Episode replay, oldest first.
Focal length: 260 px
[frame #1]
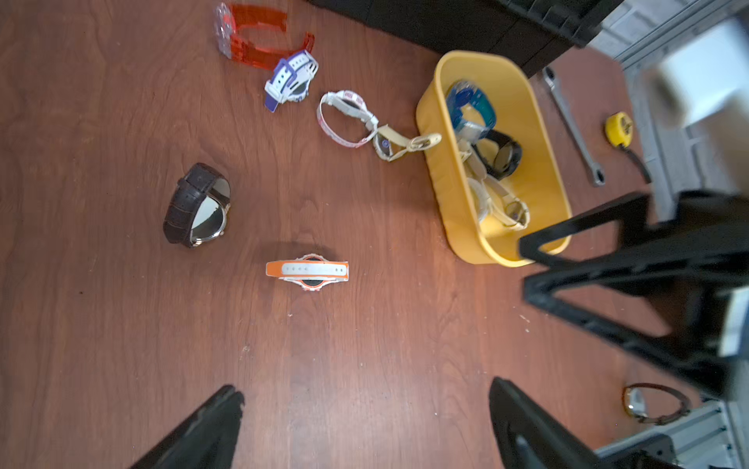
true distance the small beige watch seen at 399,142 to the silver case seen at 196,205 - 215 mm
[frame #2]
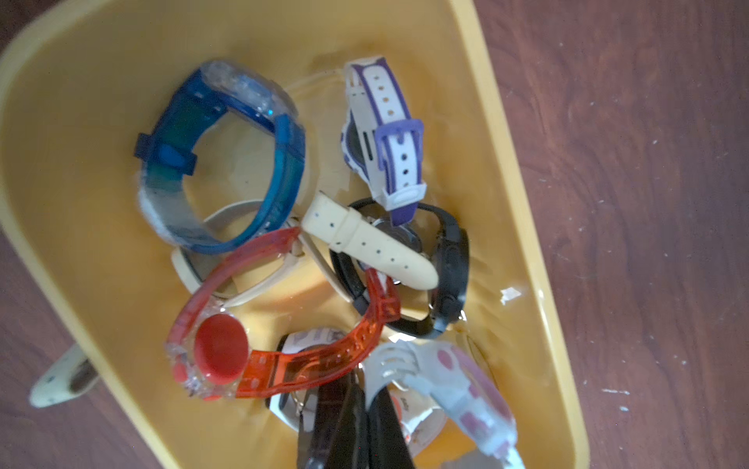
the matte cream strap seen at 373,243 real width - 14 mm
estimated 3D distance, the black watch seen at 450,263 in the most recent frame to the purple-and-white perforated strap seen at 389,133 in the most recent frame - 58 mm
